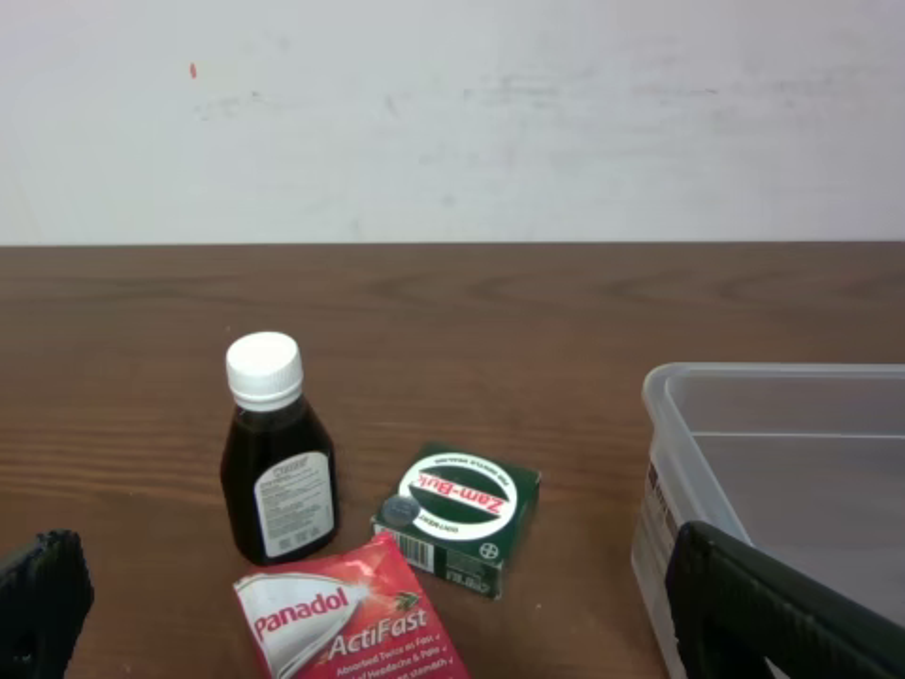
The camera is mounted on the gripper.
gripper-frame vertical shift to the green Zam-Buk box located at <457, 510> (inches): 5 down
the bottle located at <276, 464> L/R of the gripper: left
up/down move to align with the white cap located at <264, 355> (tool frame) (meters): 0.04 down
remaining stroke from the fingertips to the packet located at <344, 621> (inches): 3
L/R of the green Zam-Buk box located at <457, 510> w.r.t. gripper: right
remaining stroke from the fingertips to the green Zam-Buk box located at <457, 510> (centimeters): 15
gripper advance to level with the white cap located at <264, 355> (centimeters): 15
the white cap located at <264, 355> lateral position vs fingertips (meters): 0.04 to the left
